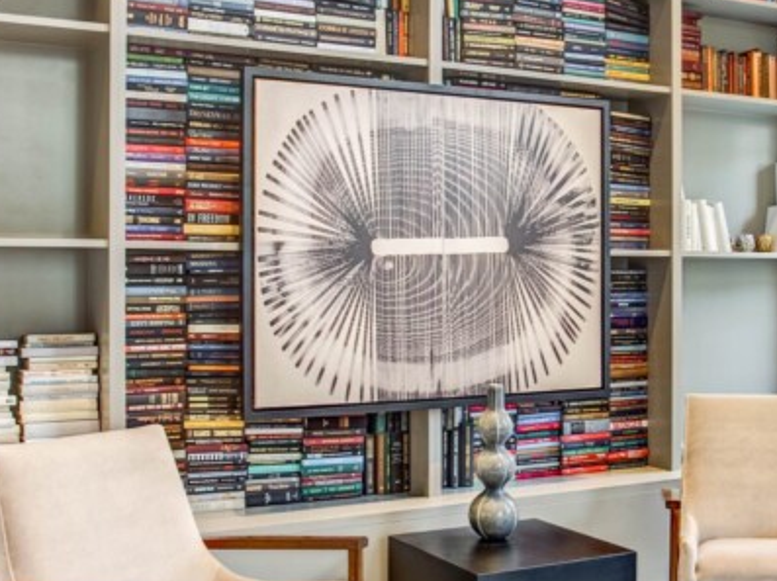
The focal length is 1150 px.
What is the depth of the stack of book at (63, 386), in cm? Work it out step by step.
Opposite edges: (56, 333), (56, 437)
Real size ≈ 31.6 cm
Size in the image = 437 - 333 = 104 px
Depth = focal length · real size / size in the image = 1150 · 31.6 / 104 = 349.4 cm
